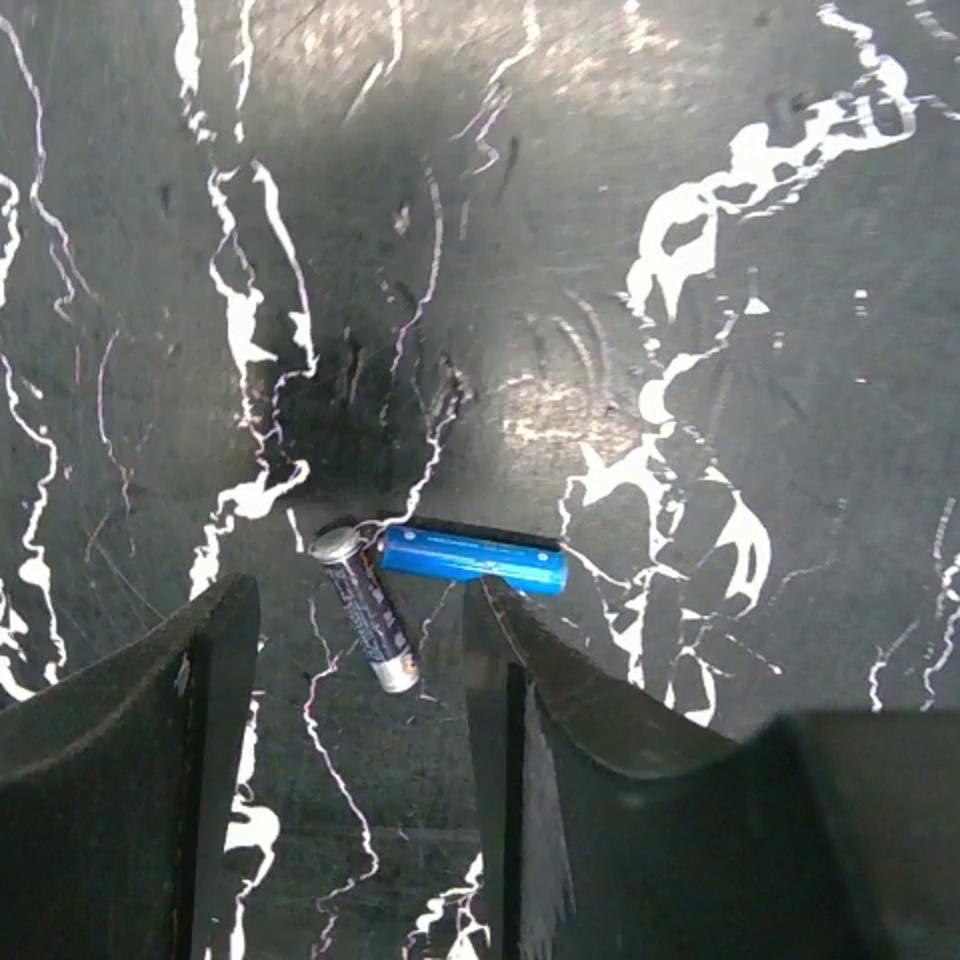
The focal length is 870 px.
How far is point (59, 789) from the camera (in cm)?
6.1
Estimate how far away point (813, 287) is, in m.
0.183
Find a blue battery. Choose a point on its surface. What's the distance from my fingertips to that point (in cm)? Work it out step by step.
Where the fingertips would meet: pixel (355, 591), depth ~ 14.9 cm
Blue battery: pixel (439, 555), depth ~ 19.6 cm
Ahead = object depth - fingertip depth = 19.6 - 14.9 = 4.7 cm
Right of the fingertips ~ 1.6 cm
Down from the fingertips ~ -0.3 cm
Total distance = sqrt(ahead**2 + right**2 + down**2) = sqrt(4.7**2 + 1.6**2 + (-0.3)**2) = 5.0 cm
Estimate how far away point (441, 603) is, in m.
0.212
